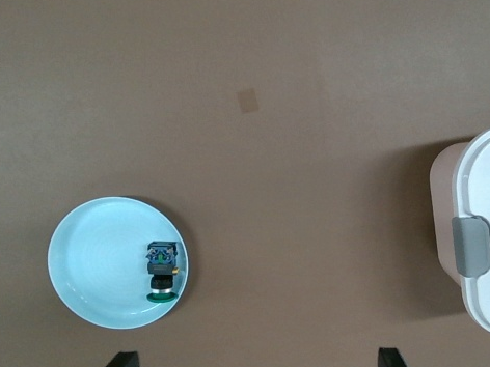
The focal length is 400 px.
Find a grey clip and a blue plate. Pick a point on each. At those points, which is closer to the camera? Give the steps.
Grey clip: pixel (470, 245), depth ~ 41.8 cm
Blue plate: pixel (98, 274), depth ~ 55.0 cm
Comparison: 41.8 < 55.0
Closer: grey clip
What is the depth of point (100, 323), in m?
0.546
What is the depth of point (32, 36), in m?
0.501
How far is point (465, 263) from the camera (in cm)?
42.2
